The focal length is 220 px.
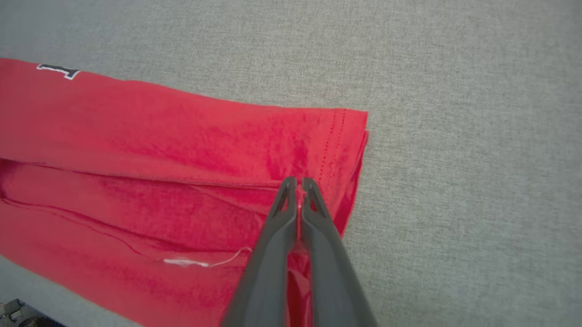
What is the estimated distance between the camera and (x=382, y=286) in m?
0.120

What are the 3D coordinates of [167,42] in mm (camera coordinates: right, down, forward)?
(-102, -100, 183)

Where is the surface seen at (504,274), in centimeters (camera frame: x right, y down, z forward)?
(11.2, 5.9, 11.1)

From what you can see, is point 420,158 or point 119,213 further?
point 119,213

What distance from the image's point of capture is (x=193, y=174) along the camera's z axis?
14.3 cm

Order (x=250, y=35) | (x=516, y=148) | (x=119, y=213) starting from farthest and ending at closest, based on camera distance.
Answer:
(x=250, y=35) > (x=119, y=213) > (x=516, y=148)

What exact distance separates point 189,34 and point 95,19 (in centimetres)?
11.8

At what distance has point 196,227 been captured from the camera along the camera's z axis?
0.139m

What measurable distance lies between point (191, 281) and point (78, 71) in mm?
194

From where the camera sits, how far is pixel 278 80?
156 millimetres

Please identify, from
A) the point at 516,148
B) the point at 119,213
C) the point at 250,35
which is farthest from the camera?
the point at 250,35

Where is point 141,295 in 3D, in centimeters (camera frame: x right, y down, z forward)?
(-9.2, 8.3, 13.6)

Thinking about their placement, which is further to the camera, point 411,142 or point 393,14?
point 393,14

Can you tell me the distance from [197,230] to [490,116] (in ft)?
0.625

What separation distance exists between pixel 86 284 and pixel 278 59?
0.671 ft

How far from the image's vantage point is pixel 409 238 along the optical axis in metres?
0.121

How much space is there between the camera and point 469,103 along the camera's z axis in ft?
0.434

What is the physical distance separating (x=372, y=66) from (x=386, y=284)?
0.133 m

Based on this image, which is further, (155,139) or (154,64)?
(154,64)

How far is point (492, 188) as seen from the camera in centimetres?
12.0

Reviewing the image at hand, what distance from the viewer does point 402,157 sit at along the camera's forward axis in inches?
5.15

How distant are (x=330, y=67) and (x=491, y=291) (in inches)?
6.24

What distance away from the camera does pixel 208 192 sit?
141 millimetres
